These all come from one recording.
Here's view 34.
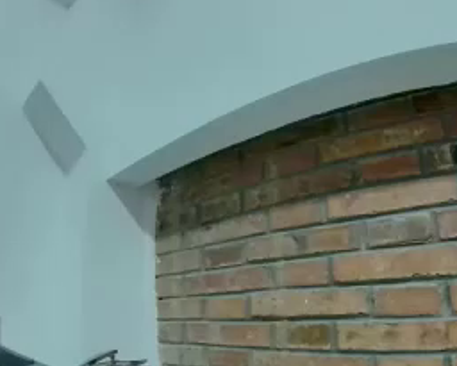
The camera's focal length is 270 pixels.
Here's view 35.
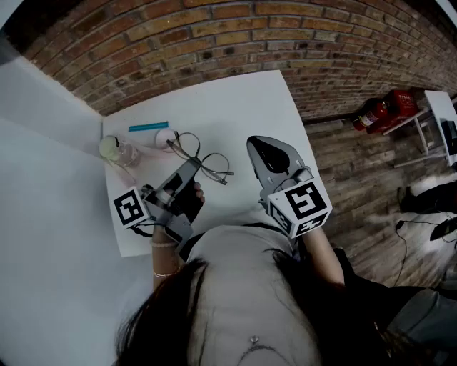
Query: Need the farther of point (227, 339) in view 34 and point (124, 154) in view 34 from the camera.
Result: When point (227, 339) in view 34 and point (124, 154) in view 34 are compared by camera distance, the farther is point (124, 154) in view 34.
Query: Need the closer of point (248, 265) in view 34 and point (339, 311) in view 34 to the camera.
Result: Between point (248, 265) in view 34 and point (339, 311) in view 34, the one that comes first in depth is point (339, 311) in view 34.
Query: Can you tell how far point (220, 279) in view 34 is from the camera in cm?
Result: Looking through the camera, point (220, 279) in view 34 is about 59.2 cm away.
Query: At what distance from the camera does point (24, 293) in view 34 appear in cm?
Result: The camera is separated from point (24, 293) in view 34 by 51.0 cm.
